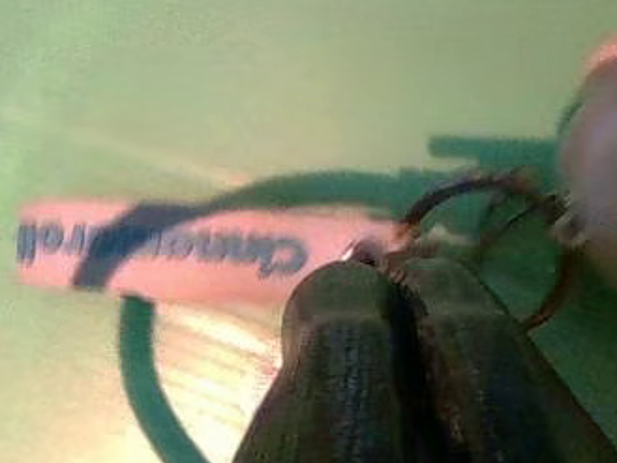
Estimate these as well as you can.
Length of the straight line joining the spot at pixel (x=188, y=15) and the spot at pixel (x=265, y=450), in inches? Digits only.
3
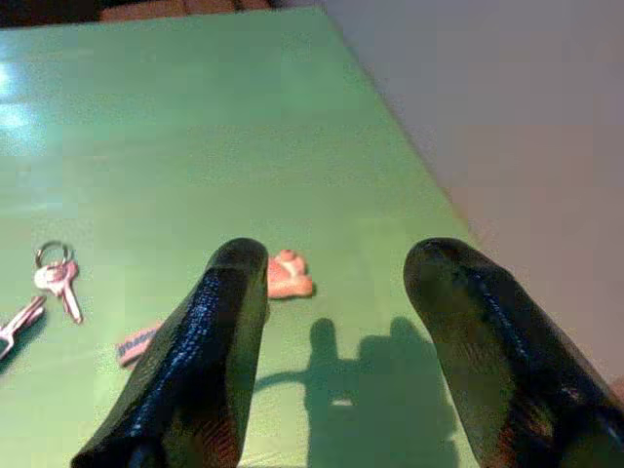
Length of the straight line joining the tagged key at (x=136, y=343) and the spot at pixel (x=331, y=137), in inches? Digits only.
9
